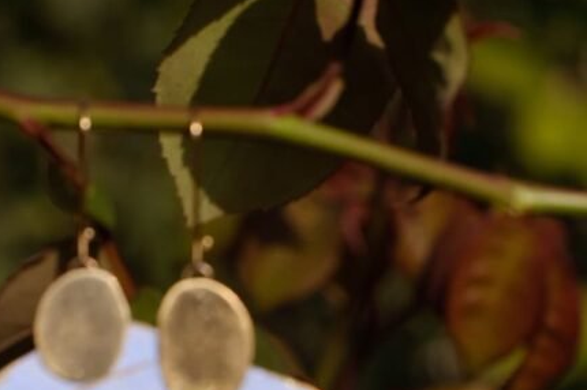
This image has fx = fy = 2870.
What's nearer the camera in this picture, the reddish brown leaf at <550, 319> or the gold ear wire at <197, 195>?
The gold ear wire

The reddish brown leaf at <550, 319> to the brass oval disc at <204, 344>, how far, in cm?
Roughly 13 centimetres

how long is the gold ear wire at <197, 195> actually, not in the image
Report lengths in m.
Roughly 0.02 metres

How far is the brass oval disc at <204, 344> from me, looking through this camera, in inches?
Roughly 16 inches

